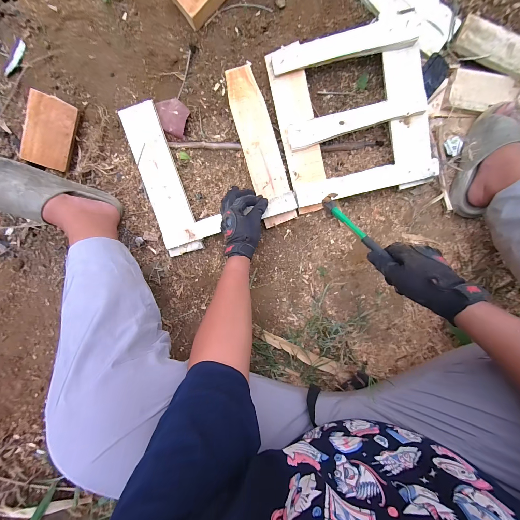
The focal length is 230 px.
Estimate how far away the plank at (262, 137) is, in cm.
58.2
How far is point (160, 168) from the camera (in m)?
0.575
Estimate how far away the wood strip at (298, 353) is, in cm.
52.2
